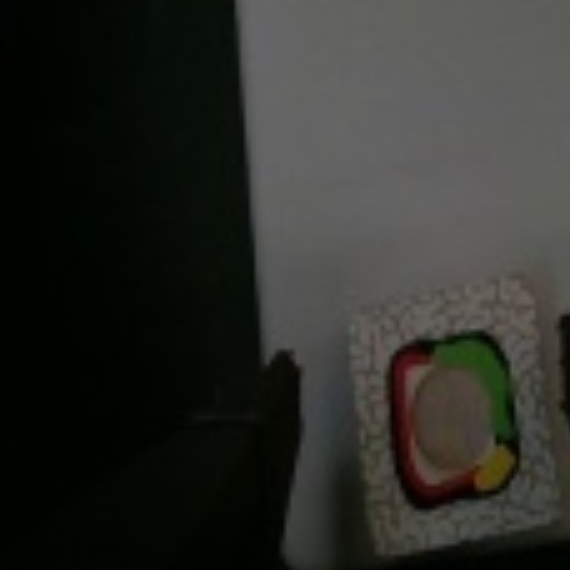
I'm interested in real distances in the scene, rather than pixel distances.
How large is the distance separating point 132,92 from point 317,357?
6.6 centimetres

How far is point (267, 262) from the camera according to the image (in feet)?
0.599

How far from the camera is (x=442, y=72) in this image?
0.573 ft

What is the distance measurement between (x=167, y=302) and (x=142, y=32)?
4.9 cm

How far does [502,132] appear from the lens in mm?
171

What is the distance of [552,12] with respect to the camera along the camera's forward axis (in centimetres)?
16.9

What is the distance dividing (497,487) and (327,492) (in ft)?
0.143

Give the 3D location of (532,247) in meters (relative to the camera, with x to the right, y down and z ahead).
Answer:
(0.055, -0.006, 0.169)

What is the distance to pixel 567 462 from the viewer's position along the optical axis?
162mm

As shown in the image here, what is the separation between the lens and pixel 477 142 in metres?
0.172

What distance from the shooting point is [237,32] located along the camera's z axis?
0.186m

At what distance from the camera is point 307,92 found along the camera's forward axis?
18.2cm

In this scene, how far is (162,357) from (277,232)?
3.5cm

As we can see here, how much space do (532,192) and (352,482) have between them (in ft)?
0.207

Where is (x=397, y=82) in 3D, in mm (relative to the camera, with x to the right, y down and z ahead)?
(26, -35, 177)

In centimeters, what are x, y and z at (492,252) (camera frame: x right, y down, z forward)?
(4.6, -0.5, 17.1)

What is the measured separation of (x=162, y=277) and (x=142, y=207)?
0.014 metres

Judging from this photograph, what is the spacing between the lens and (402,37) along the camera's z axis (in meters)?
0.177
